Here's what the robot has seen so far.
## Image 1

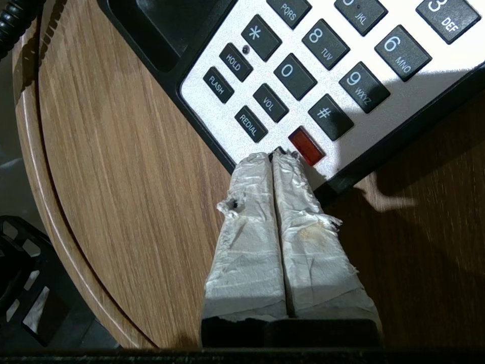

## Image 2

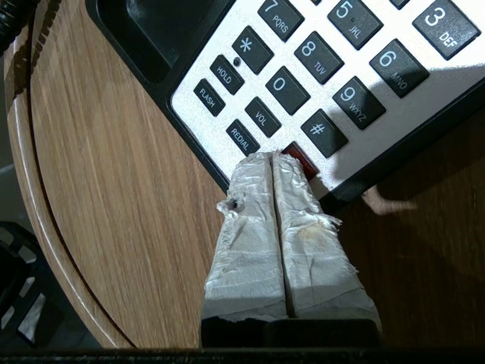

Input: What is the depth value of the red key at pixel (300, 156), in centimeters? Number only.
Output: 11.3
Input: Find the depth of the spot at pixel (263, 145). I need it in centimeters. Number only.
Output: 12.0
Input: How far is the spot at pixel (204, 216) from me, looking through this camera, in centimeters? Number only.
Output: 17.8
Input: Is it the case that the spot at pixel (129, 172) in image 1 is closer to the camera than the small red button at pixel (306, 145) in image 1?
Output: nope
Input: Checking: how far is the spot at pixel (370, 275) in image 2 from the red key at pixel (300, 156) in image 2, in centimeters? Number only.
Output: 7.2
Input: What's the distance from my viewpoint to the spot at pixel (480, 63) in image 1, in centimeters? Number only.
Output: 8.9
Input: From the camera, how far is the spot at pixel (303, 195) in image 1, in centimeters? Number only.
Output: 9.7
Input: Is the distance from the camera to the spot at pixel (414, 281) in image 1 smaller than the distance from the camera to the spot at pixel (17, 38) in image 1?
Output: yep
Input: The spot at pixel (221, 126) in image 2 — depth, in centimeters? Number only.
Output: 12.7
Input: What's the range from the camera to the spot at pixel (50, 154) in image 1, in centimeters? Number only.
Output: 23.4
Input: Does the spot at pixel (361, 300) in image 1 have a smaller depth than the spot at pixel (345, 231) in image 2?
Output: yep
